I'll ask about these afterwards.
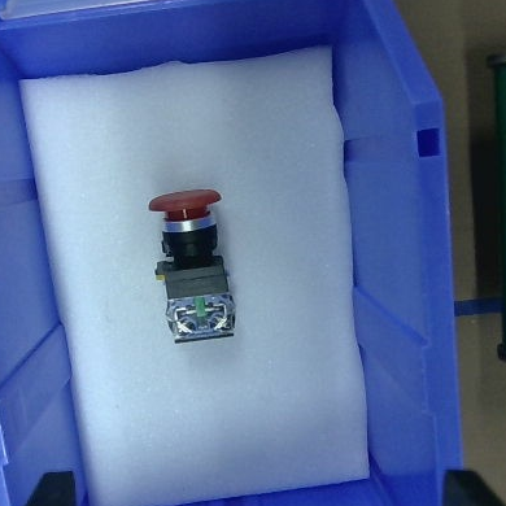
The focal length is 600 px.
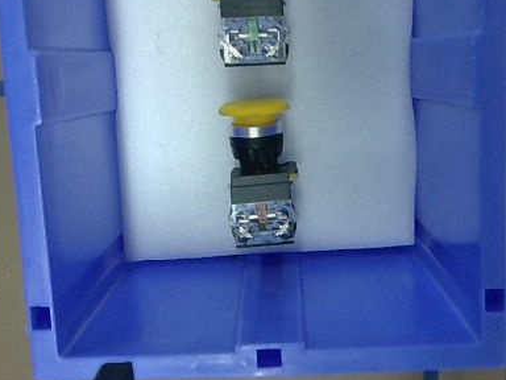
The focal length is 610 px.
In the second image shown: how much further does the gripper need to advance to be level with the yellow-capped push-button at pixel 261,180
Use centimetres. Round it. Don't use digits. seventeen centimetres
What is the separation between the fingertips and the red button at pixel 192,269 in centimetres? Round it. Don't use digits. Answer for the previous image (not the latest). sixteen centimetres
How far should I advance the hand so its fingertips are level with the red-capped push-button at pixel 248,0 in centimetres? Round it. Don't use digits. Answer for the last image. sixteen centimetres
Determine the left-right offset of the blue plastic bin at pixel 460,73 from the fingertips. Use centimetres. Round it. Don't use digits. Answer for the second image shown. six centimetres right
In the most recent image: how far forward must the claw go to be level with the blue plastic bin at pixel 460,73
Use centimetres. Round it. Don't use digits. eleven centimetres
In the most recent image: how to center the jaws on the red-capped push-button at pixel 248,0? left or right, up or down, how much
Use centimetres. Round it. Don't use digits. three centimetres left; twelve centimetres up
